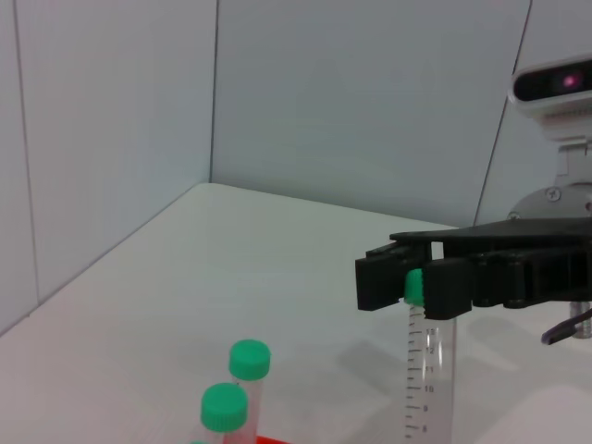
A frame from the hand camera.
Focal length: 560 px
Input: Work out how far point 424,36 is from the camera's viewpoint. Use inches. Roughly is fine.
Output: 28 in
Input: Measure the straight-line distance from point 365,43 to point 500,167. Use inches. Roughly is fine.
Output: 10 in
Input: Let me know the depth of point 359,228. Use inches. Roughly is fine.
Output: 29 in
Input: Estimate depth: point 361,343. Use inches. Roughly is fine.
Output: 20 in
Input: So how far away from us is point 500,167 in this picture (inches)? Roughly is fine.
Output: 30 in
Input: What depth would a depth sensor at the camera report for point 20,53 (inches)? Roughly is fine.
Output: 16 in
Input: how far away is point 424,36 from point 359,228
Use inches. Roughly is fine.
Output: 10 in
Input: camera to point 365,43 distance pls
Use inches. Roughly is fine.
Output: 28 in
